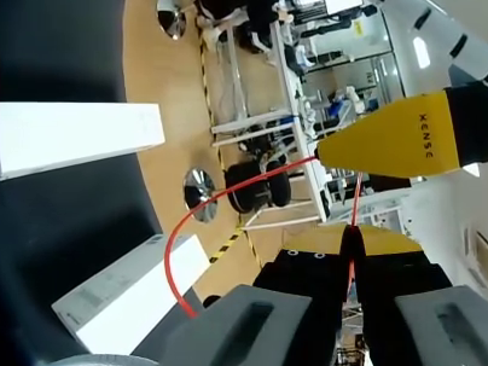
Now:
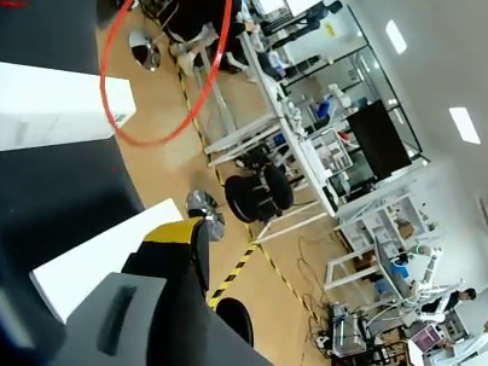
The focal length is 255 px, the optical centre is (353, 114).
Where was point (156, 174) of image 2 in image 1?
[161, 150]
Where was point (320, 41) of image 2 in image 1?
[346, 38]
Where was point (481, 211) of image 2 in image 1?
[463, 241]
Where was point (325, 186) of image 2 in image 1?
[323, 190]
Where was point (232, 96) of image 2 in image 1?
[248, 75]
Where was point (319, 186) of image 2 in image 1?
[317, 189]
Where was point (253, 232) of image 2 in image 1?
[242, 218]
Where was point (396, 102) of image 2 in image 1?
hidden
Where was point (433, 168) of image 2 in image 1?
[427, 188]
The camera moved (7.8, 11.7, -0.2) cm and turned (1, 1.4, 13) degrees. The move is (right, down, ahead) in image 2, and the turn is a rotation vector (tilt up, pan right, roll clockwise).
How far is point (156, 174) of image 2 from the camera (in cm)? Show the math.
Match in image 1: (161, 150)
Lens distortion: too large to triangulate
Depth by eye ≈ 115.1 cm
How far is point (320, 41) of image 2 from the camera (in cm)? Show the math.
Match in image 1: (346, 38)
Lens distortion: small
Corrected for the turn = (346, 38) rotated by (-1, -1.4, -13) degrees = (323, 47)
Parallax in y = 47 − 41 = 6 px, too small to triangulate
Depth by eye ≈ 547.2 cm
